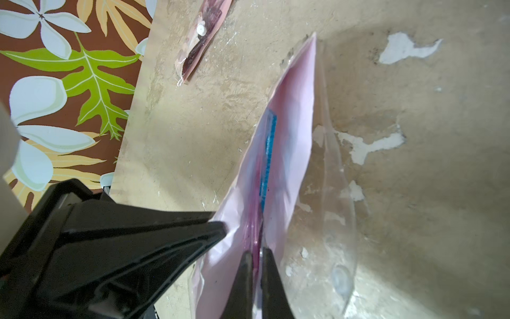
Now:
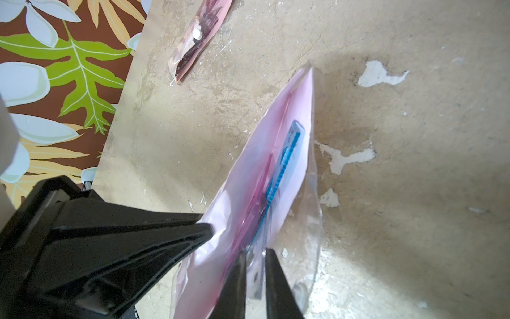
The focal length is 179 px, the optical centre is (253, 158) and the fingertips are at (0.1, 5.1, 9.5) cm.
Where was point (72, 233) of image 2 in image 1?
[82, 236]
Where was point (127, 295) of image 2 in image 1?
[141, 299]
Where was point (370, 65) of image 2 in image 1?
[393, 39]
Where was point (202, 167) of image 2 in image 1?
[212, 166]
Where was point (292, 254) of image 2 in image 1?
[312, 253]
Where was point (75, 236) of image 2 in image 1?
[84, 239]
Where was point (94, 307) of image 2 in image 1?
[109, 312]
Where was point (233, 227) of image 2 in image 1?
[246, 224]
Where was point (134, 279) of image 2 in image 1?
[147, 282]
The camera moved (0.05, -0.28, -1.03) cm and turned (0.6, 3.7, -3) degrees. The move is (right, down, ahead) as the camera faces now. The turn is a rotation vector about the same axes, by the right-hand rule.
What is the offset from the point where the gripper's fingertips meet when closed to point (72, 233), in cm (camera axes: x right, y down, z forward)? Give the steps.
In image 1: (82, 236)
Lens distortion: small
With the camera's turn undone = (82, 236) rotated by (-0.6, -3.7, 3) degrees = (53, 234)
Parallax in x = 53 - 72 = -19 px
Pixels from centre = 53 - 253 = -200 px
Depth = (focal length * move right - pixels from centre * move ahead) / parallax = (179 * 0.05 - (-200) * (-1.03)) / (-19) = (8.95 - 206) / (-19) = -197.05 / (-19) = 10.4 cm
Right of the camera: about -10.5 cm
Down from the camera: about 4.1 cm
Offset = (right, down, depth) - fingertips = (-10.5, 4.1, 10.4) - (0.1, 5.1, 9.5) = (-10.6, -1.0, 0.9) cm
If I closed now, would that point be between the fingertips? no
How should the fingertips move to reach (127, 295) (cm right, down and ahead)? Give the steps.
In image 1: (141, 299)
Lens distortion: small, but non-square pixels can throw off triangulation
Estimated depth: about 11.2 cm
Right of the camera: about -7.9 cm
Down from the camera: about 8.0 cm
Offset = (right, down, depth) - fingertips = (-7.9, 8.0, 11.2) - (0.1, 5.1, 9.5) = (-8.0, 2.9, 1.7) cm
If I closed now, would that point be between the fingertips? no
